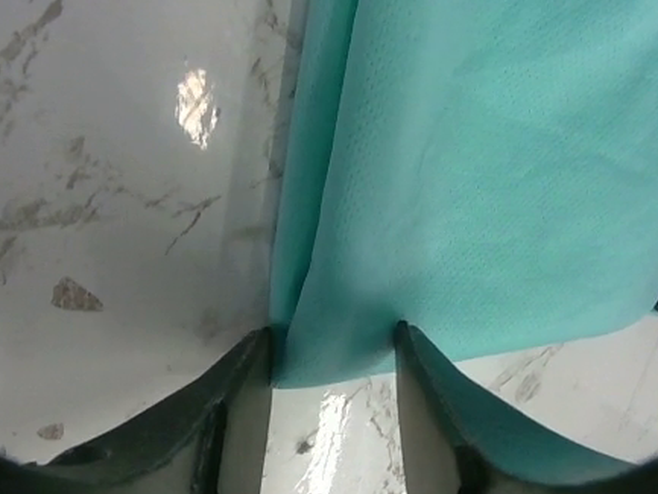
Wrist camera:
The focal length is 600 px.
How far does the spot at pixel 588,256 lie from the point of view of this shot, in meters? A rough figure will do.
0.19

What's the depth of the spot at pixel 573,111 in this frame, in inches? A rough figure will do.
6

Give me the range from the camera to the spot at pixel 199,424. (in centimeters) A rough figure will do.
8

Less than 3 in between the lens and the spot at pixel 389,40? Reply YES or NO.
NO

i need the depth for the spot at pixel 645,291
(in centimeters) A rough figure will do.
22

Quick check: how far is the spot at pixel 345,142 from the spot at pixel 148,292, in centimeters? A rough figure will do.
5

